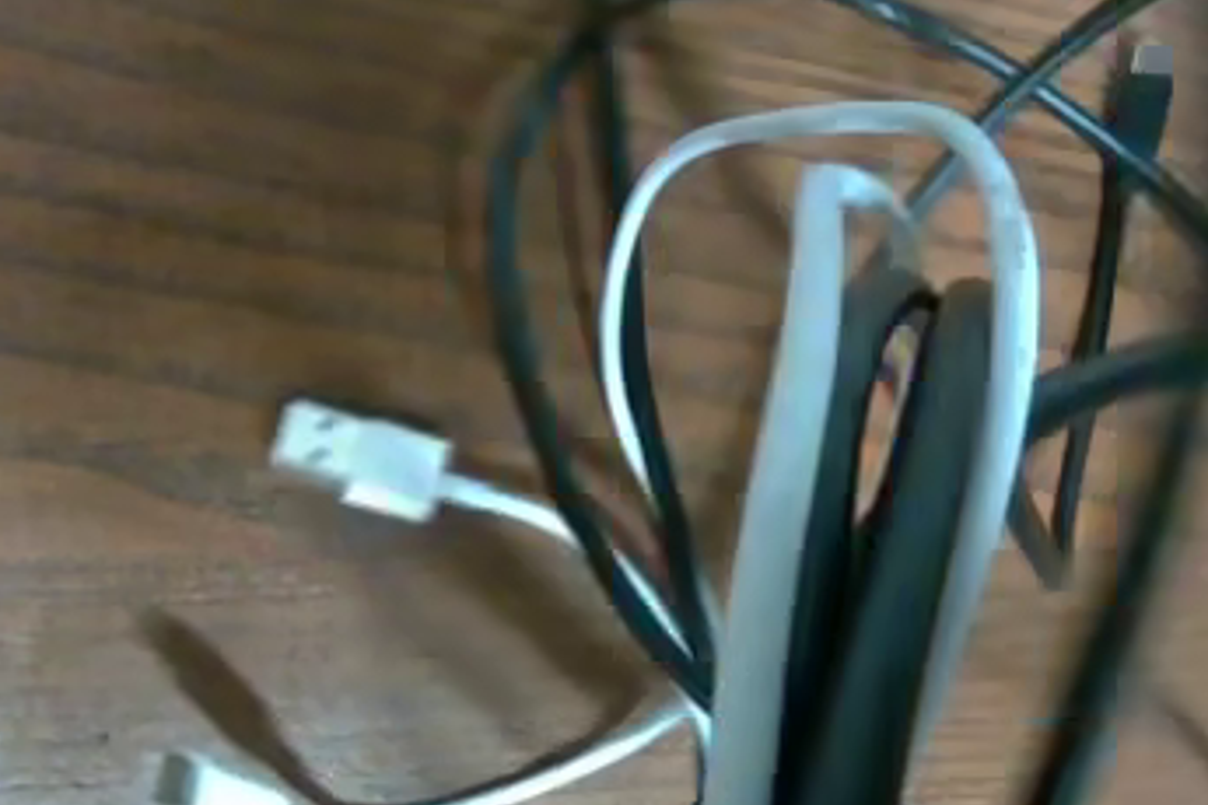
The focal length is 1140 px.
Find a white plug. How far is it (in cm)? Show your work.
Location: (376, 460)
Edge pixels: (278, 437), (443, 485)
Size in the image = sqrt((443 - 278)^2 + (485 - 437)^2) = 172 px
Real size: about 2.7 cm
Distance = focal length * real size / size in the image = 1140 * 2.7 / 172 = 17.9 cm
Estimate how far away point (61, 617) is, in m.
0.173
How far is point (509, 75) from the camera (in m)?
0.197
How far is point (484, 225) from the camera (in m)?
0.196
